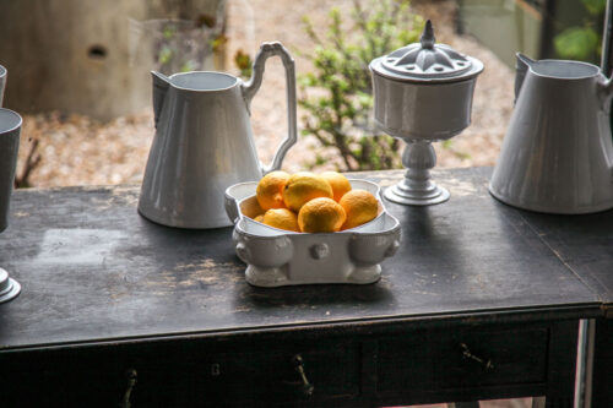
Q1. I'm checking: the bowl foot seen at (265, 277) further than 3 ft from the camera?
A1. Yes.

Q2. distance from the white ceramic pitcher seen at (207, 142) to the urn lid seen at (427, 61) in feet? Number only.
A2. 1.1

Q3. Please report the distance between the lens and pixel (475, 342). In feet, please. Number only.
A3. 5.4

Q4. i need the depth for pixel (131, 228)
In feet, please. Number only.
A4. 5.9

